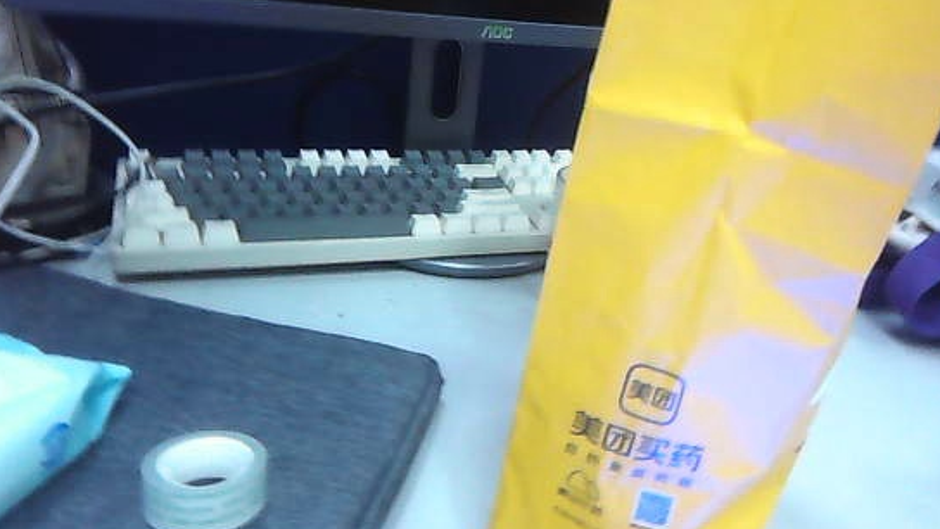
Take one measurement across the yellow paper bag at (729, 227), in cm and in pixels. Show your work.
Actual span ≈ 9.5 cm
Edge pixels: (571, 170), (865, 276)
Span in pixels = √((865 - 571)² + (276 - 170)²) = 313 px
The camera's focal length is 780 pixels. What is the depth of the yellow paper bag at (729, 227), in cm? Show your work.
Depth = focal length × actual span / span in pixels = 780 × 9.5 / 313 = 23.7 cm
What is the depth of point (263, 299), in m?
0.520
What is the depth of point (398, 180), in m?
0.624
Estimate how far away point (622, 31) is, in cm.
22.9
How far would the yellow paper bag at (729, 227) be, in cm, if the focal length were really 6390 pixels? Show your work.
Depth = focal length × actual span / span in pixels = 6390 × 9.5 / 313 = 193.9 cm
